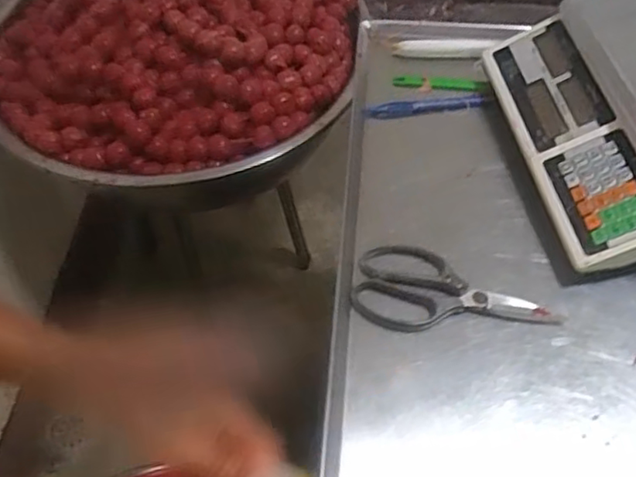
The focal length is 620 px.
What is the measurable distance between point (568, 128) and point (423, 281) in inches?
9.41

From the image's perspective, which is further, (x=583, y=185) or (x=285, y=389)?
(x=285, y=389)

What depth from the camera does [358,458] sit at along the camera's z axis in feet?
1.763

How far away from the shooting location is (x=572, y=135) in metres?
0.659

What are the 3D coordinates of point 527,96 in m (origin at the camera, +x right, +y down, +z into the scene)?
(0.242, -0.163, 0.707)

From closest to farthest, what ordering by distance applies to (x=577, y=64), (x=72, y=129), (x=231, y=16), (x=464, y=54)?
(x=577, y=64), (x=464, y=54), (x=72, y=129), (x=231, y=16)

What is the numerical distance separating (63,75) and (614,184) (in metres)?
0.782

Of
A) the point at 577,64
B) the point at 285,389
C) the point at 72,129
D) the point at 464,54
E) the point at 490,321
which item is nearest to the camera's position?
the point at 490,321

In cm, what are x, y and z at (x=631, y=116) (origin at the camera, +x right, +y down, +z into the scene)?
(31.3, -12.2, 60.5)

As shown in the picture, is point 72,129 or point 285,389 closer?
point 72,129

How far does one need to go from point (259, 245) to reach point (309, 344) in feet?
0.895

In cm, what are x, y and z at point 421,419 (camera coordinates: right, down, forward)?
(9.5, 16.5, 55.4)

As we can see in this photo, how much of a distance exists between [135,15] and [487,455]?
80.9cm

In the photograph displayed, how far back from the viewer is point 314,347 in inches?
59.77

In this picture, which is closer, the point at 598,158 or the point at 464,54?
the point at 598,158

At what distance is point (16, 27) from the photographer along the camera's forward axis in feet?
3.347

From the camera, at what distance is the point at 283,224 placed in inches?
57.65

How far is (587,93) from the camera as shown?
2.194 ft

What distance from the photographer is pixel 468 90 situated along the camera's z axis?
759 millimetres

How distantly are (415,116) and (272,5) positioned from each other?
41.8 cm

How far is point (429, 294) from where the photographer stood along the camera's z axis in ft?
1.988

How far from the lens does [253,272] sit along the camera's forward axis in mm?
1508

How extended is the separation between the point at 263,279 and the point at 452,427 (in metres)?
1.002
